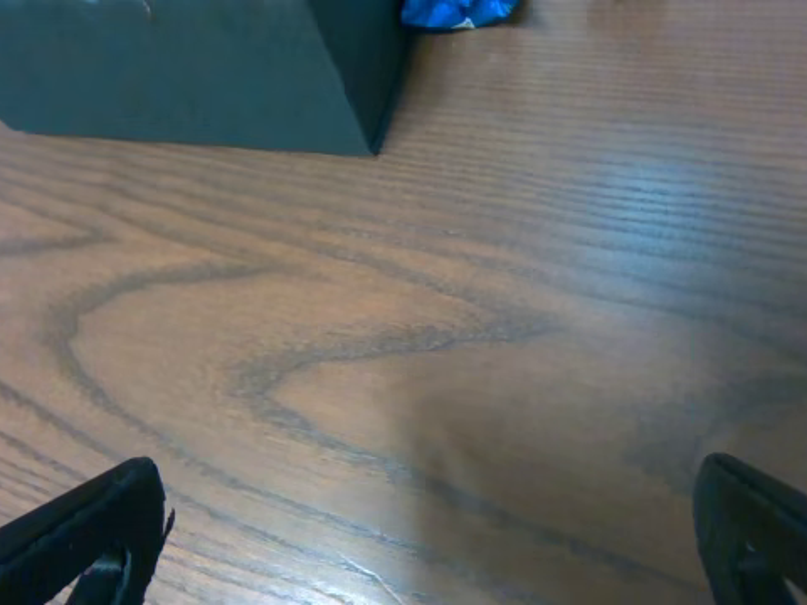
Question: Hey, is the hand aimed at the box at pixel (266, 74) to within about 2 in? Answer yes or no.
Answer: no

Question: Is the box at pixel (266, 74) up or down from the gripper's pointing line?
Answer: up

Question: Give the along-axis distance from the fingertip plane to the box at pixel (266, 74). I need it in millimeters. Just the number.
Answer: 140

